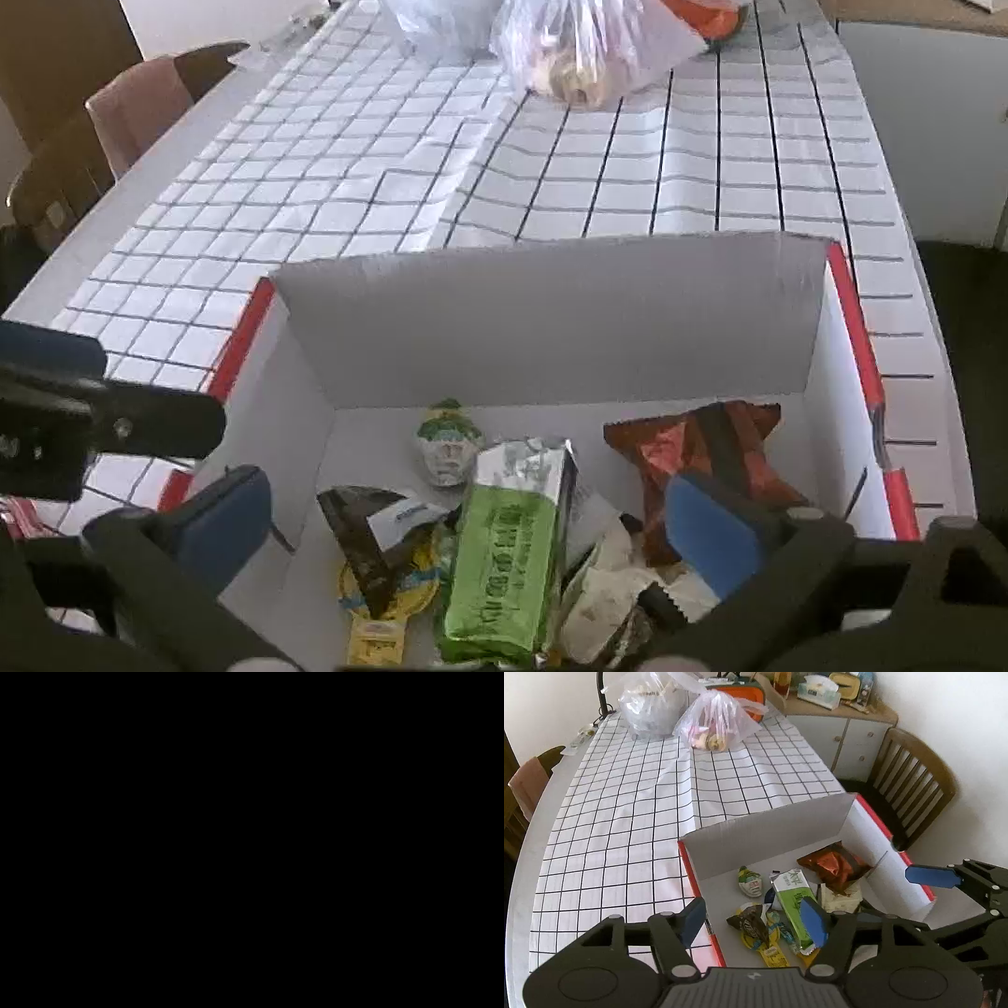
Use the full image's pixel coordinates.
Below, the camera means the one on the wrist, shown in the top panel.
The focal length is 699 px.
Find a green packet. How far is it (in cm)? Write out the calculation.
Position in the image: (506, 556)
Endpoints: (457, 545), (565, 563)
Size in the image = √((565 − 457)² + (563 − 545)²) = 109 px
Physical size ≈ 4.7 cm
Depth = focal length × physical size / size in the image = 699 × 4.7 / 109 = 30.1 cm
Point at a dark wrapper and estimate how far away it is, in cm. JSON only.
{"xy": [365, 538], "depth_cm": 29.4}
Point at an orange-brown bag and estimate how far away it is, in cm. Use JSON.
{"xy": [702, 445], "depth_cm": 26.9}
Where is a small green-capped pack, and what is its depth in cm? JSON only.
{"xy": [445, 440], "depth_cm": 35.7}
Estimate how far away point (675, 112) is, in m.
0.58
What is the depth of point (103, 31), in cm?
230.0
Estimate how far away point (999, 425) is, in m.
0.60
